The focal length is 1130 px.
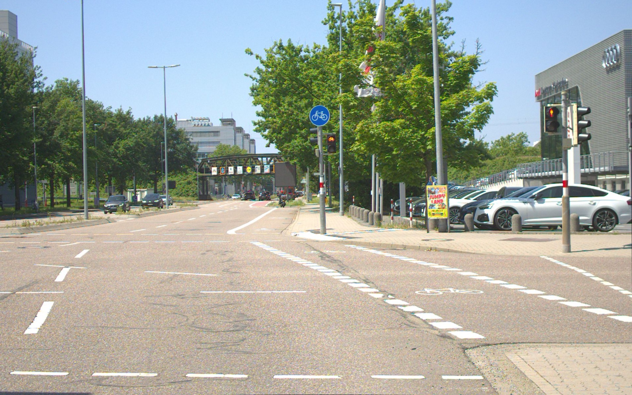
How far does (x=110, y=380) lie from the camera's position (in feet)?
28.0

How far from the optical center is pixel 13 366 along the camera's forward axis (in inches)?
360

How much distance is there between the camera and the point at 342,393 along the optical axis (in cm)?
803

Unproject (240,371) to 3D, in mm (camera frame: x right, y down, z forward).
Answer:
(-572, 1385, 8844)

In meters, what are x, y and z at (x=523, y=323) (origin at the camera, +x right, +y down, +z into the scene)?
(2.18, 1.34, 11.72)

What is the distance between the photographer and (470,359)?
9338mm

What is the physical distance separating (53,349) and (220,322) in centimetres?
230

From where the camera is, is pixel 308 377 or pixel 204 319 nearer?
pixel 308 377

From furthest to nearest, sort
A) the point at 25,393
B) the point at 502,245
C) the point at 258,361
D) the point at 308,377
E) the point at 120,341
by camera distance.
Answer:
the point at 502,245, the point at 120,341, the point at 258,361, the point at 308,377, the point at 25,393

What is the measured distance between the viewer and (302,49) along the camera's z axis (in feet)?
216

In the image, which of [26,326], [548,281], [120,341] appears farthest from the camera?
[548,281]

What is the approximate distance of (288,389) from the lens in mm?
8143

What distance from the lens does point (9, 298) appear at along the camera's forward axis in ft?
46.7

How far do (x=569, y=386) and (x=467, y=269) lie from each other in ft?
34.2

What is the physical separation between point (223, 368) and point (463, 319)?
382cm

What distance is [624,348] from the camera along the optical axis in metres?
10.1

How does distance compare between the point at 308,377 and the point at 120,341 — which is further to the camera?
the point at 120,341

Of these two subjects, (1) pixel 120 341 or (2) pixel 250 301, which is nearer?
(1) pixel 120 341

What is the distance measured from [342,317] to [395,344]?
195 centimetres

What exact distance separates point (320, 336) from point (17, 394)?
3624mm

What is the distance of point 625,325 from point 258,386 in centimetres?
486

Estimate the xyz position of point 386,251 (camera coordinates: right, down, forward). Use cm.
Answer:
(154, 122, 2386)

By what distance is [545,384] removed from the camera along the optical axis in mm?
8331
